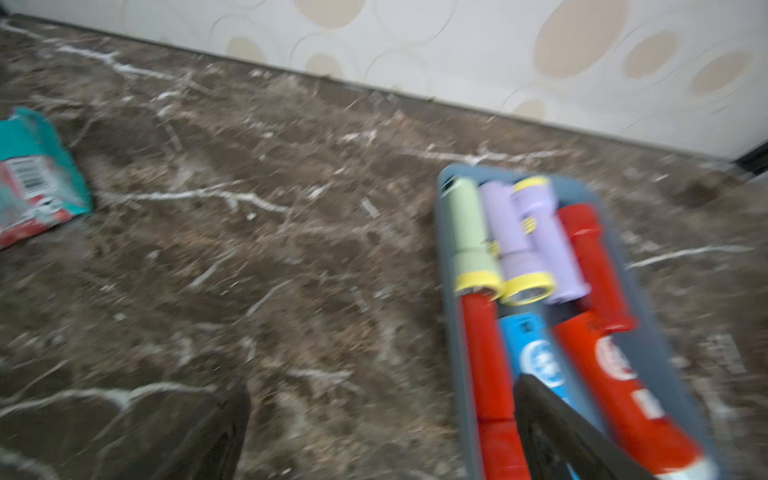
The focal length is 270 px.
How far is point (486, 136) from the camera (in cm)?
38.2
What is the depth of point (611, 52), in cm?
37.3
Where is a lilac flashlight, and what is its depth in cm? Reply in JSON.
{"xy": [534, 197], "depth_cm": 28.0}
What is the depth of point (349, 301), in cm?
24.1
